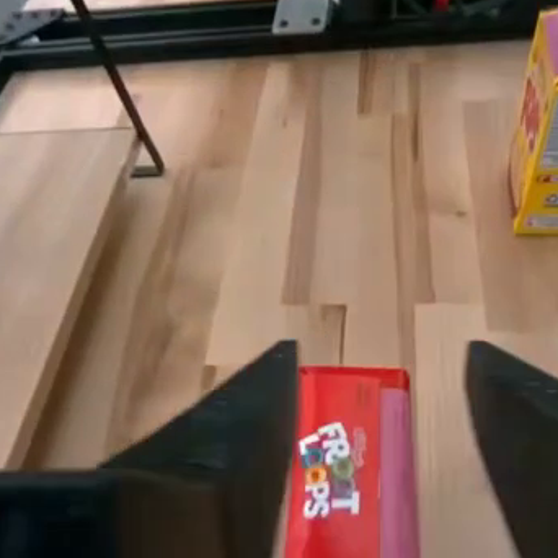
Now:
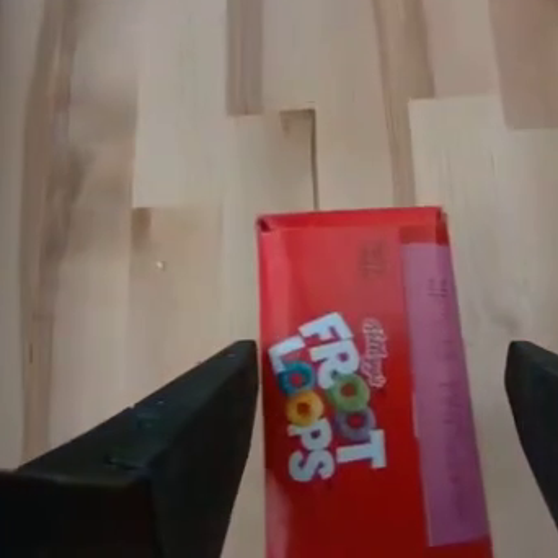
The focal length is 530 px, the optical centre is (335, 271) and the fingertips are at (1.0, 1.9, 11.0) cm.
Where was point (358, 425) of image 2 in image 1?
[345, 487]
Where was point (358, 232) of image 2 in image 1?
[357, 379]
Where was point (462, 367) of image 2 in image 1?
[411, 461]
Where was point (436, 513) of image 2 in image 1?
[386, 545]
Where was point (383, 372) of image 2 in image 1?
[363, 458]
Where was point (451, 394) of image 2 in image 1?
[404, 480]
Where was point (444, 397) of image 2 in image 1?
[400, 481]
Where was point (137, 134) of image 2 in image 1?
[216, 312]
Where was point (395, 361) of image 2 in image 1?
[370, 453]
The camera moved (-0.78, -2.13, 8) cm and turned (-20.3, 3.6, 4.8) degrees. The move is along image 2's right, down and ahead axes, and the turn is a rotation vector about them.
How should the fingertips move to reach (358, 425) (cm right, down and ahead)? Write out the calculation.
Same point in image 1: (345, 487)
Lens distortion: small
With the camera's turn undone = (345, 487) rotated by (20.3, -3.6, -4.8) degrees = (321, 288)
Disparity in y = 288 - 425 = -137 px
Pixels from centre = 288 - 271 = 17 px
Depth = (focal length * move down - pixels from centre * move ahead) / disparity = (530 * (-2.13) - 17 * 8) / (-137) = (-1128.9 - 136) / (-137) = -1264.9 / (-137) = 9.2 cm
Right of the camera = (x - centre x) * depth / focal length = (358 - 335) * 9.2 / 530 = 0.4 cm
Down from the camera = (y - centre y) * depth / focal length = (425 - 271) * 9.2 / 530 = 2.7 cm
From the fingertips = (right, down, depth) - fingertips = (0.4, 2.7, 9.2) - (1.0, 1.9, 11.0) = (-0.6, 0.8, -1.8) cm
Would closing now pinch that exact spot? yes
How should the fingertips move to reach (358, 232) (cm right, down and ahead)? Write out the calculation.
Same point in image 1: (357, 379)
Lens distortion: small
With the camera's turn undone = (357, 379) rotated by (20.3, -3.6, -4.8) degrees = (324, 188)
Disparity in y = 188 - 232 = -44 px
Pixels from centre = 188 - 271 = -83 px
Depth = (focal length * move down - pixels from centre * move ahead) / disparity = (530 * (-2.13) - (-83) * 8) / (-44) = (-1128.9 - (-664)) / (-44) = -464.9 / (-44) = 10.6 cm
Right of the camera = (x - centre x) * depth / focal length = (358 - 335) * 10.6 / 530 = 0.5 cm
Down from the camera = (y - centre y) * depth / focal length = (232 - 271) * 10.6 / 530 = -0.8 cm
From the fingertips = (right, down, depth) - fingertips = (0.5, -0.8, 10.6) - (1.0, 1.9, 11.0) = (-0.5, -2.7, -0.4) cm
Would closing now pinch that exact spot? no
